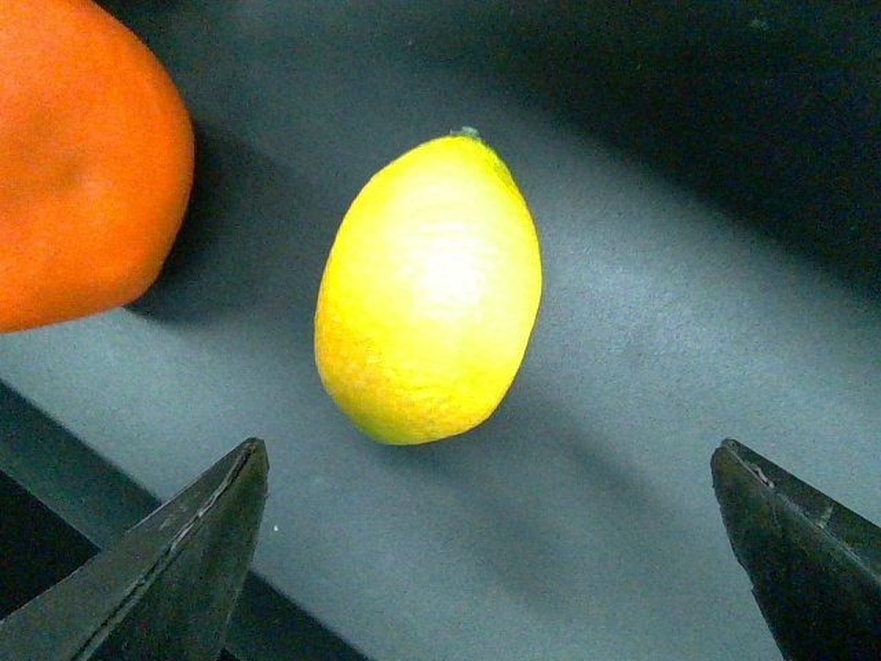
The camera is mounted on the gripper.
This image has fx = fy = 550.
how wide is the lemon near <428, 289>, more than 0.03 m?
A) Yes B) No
A
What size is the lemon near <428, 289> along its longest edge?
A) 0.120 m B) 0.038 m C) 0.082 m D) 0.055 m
C
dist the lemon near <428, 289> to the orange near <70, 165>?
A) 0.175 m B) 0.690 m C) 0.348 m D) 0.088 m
D
